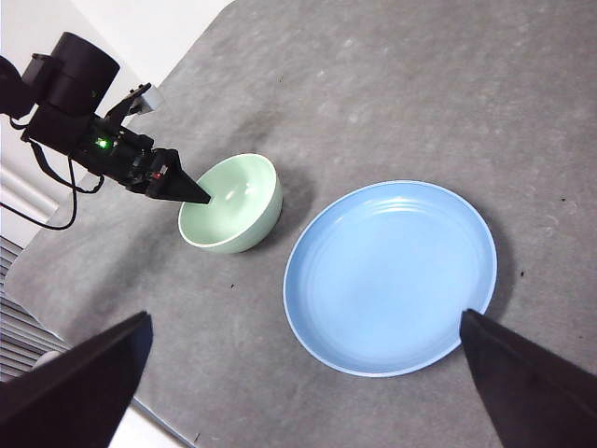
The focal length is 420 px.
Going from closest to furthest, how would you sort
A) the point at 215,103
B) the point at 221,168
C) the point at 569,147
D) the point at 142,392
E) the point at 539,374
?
the point at 539,374 → the point at 569,147 → the point at 142,392 → the point at 221,168 → the point at 215,103

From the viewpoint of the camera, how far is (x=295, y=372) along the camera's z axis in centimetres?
39.1

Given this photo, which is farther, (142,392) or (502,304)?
(142,392)

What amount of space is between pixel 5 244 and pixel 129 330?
140.7cm

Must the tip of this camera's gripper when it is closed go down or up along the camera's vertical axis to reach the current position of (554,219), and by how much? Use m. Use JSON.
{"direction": "up", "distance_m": 0.032}

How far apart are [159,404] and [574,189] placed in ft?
1.468

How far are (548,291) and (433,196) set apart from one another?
0.129 m

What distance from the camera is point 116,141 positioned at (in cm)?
45.4

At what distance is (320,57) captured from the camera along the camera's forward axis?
0.667 m

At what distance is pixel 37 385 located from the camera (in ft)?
0.269

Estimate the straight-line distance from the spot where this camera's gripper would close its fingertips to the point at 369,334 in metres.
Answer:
0.268

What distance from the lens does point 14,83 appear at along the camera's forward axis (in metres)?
0.380

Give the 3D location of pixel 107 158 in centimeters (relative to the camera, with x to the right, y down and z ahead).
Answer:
(-21.3, -6.9, 45.4)

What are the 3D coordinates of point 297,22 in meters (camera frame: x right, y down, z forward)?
(-0.016, -0.363, 0.765)

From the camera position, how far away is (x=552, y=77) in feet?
1.474

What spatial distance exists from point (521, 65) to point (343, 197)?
254mm

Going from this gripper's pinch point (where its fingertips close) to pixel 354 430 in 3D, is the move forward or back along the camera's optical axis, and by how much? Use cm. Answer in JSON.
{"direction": "forward", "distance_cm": 21.9}

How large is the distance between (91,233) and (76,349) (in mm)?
639

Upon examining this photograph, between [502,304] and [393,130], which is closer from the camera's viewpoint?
[502,304]

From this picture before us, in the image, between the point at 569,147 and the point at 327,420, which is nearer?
the point at 327,420

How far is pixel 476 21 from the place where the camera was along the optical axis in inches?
21.71

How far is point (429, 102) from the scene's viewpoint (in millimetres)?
508

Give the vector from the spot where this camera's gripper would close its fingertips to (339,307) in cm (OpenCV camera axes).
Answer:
(3.1, 5.1, 27.9)

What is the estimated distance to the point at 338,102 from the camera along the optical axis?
1.921ft

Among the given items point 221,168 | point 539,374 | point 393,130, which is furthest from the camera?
point 221,168

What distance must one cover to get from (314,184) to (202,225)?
151 mm

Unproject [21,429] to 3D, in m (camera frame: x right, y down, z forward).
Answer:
(-0.050, 0.037, 0.074)
